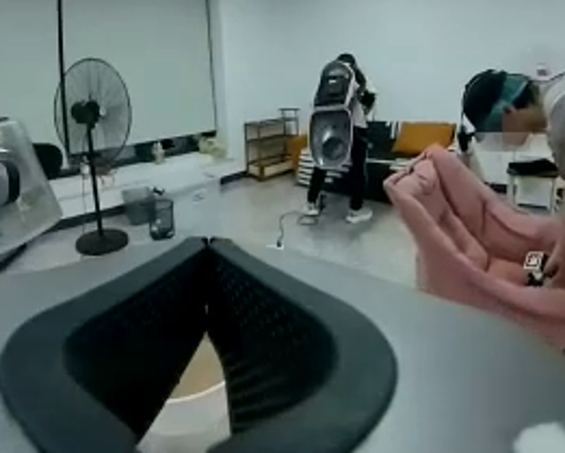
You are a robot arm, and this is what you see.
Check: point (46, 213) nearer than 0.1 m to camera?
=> nope
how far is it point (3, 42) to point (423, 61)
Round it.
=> 4.1 m
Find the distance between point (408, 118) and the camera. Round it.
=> 3.4 m
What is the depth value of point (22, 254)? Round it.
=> 2.2 m
